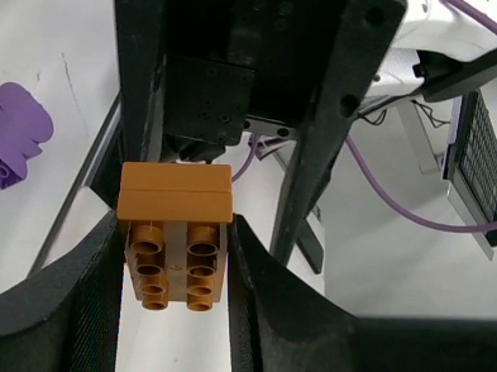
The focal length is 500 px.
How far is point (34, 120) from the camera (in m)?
0.445
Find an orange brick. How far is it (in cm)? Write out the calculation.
Pixel: (176, 199)
Opposite edges: (124, 235), (225, 238)
Apparent span = √((225 - 124)² + (238 - 235)²) = 101 px
Real span ≈ 2.7 cm
Distance = focal length · real span / apparent span = 500 · 2.7 / 101 = 13.4 cm
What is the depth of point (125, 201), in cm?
13.4
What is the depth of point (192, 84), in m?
0.214
